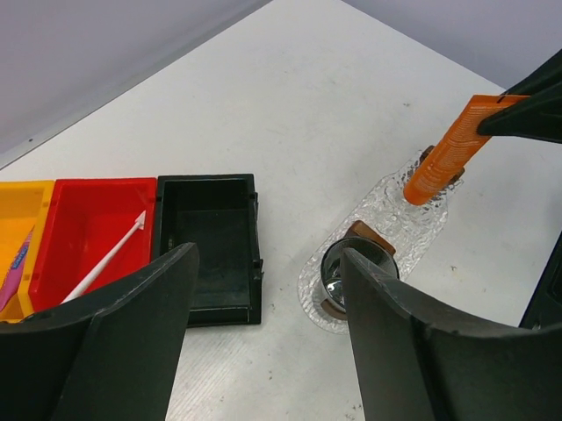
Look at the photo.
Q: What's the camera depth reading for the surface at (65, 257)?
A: Roughly 40.7cm.
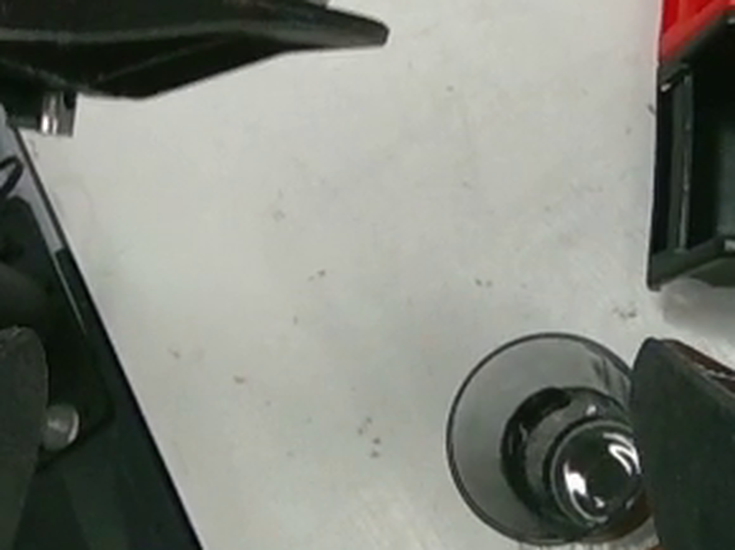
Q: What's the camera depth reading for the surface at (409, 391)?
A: Roughly 54.9cm.
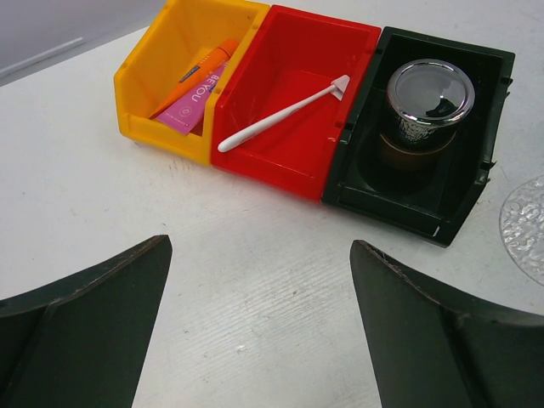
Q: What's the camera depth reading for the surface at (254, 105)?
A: Roughly 37.3cm.
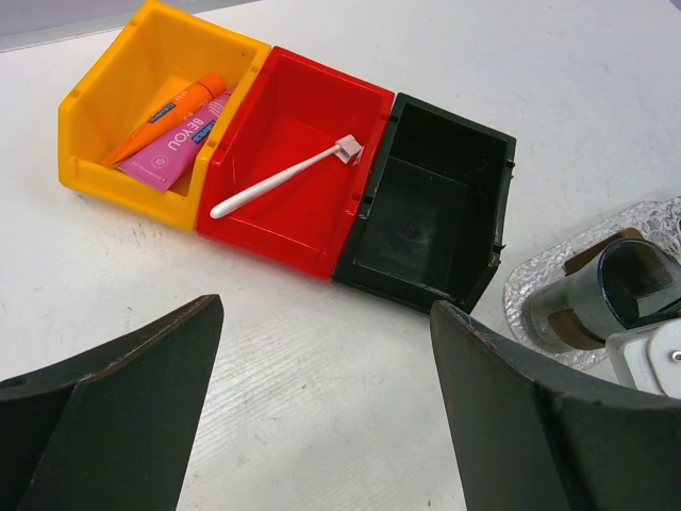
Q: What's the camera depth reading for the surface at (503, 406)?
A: Roughly 8.3cm.
